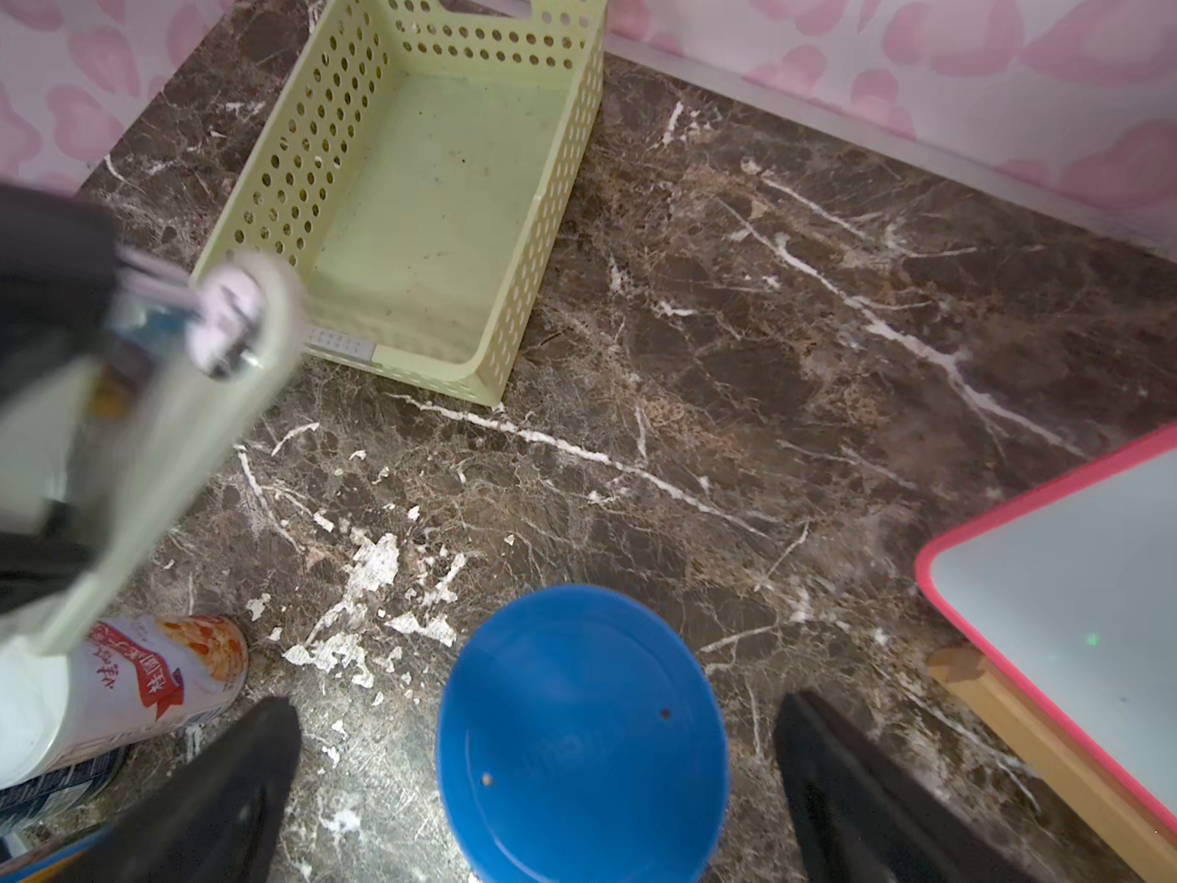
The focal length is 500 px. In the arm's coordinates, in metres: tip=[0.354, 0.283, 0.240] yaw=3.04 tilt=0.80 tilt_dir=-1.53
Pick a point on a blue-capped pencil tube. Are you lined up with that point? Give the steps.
Blue-capped pencil tube: pixel (583, 734)
Going straight down, the gripper lands at: (547, 706)
Offset right in the picture ≈ 0.009 m
Offset up in the picture ≈ -0.005 m
Picture right, in the arm's axes = (cos(yaw), sin(yaw)) = (cos(3.04), sin(3.04)) = (-0.995, 0.101)
Picture up, in the arm's axes = (-sin(yaw), cos(yaw)) = (-0.101, -0.995)
Move = offset right · picture right + offset up · picture up = 0.009 · (-0.995, 0.101) + (-0.005) · (-0.101, -0.995) = (-0.008, 0.006) m
Goal = tip + move = (0.354, 0.283) + (-0.008, 0.006) = (0.346, 0.289) m
Distance to move = √((-0.008)² + 0.006²) = 0.010 m
Lined up (within 0.02 m)? 0.010 < 0.02, so yes
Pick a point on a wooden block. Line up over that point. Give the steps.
Wooden block: pixel (1023, 734)
Going straight down, the gripper lands at: (547, 706)
Offset right in the picture ≈ 0.195 m
Offset up in the picture ≈ -0.025 m
Picture right, in the arm's axes = (cos(yaw), sin(yaw)) = (cos(3.04), sin(3.04)) = (-0.995, 0.101)
Picture up, in the arm's axes = (-sin(yaw), cos(yaw)) = (-0.101, -0.995)
Move = offset right · picture right + offset up · picture up = 0.195 · (-0.995, 0.101) + (-0.025) · (-0.101, -0.995) = (-0.192, 0.045) m
Goal = tip + move = (0.354, 0.283) + (-0.192, 0.045) = (0.162, 0.328) m
Distance to move = √((-0.192)² + 0.045²) = 0.197 m
Lined up to begin with (within 0.02 m)? 0.197 ≥ 0.02, so no
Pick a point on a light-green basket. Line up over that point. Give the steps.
Light-green basket: pixel (442, 215)
Going straight down, the gripper lands at: (547, 706)
Offset right in the picture ≈ -0.107 m
Offset up in the picture ≈ 0.315 m
Picture right, in the arm's axes = (cos(yaw), sin(yaw)) = (cos(3.04), sin(3.04)) = (-0.995, 0.101)
Picture up, in the arm's axes = (-sin(yaw), cos(yaw)) = (-0.101, -0.995)
Move = offset right · picture right + offset up · picture up = -0.107 · (-0.995, 0.101) + 0.315 · (-0.101, -0.995) = (0.075, -0.324) m
Goal = tip + move = (0.354, 0.283) + (0.075, -0.324) = (0.429, -0.041) m
Distance to move = √(0.075² + (-0.324)²) = 0.333 m
Lined up to begin with (within 0.02 m)? 0.333 ≥ 0.02, so no
